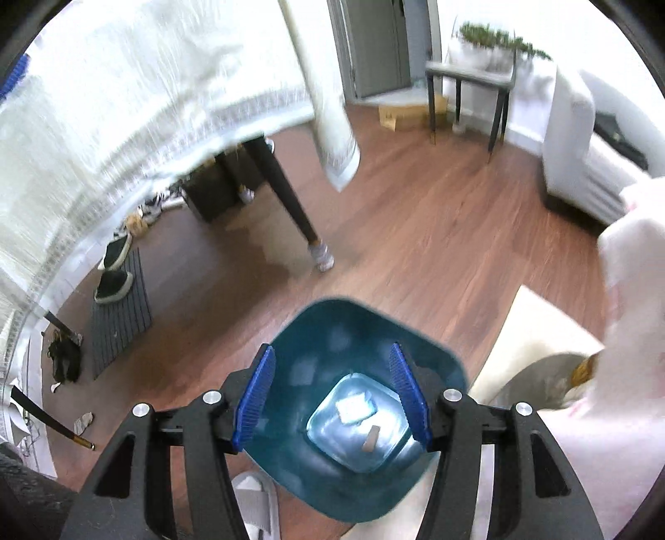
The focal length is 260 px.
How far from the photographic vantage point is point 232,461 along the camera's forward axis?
17.11 inches

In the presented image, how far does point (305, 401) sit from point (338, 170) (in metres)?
0.444

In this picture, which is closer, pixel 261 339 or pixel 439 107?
pixel 261 339

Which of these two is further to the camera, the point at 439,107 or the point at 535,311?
the point at 439,107

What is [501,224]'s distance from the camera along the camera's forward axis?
715 millimetres

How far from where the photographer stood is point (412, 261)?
0.687 m

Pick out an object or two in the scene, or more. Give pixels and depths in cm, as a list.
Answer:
- wood floor [416, 233]: 74.8 cm
- small tan strip [370, 440]: 42.3 cm
- pale square packet [353, 407]: 46.3 cm

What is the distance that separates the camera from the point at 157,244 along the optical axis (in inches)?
38.40

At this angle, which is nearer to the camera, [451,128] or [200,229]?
[200,229]

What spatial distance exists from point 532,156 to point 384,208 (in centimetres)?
106.3

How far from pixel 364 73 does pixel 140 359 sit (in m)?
2.430

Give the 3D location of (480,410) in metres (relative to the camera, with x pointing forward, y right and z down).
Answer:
(0.066, 0.049, 0.043)

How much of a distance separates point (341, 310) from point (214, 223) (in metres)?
0.847

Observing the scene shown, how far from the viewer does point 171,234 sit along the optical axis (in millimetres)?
990

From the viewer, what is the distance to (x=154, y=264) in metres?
0.888

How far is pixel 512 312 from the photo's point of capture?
533 mm

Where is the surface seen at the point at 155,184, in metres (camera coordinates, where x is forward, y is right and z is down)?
(0.255, -0.228, -0.123)

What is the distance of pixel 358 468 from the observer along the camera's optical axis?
0.394 metres
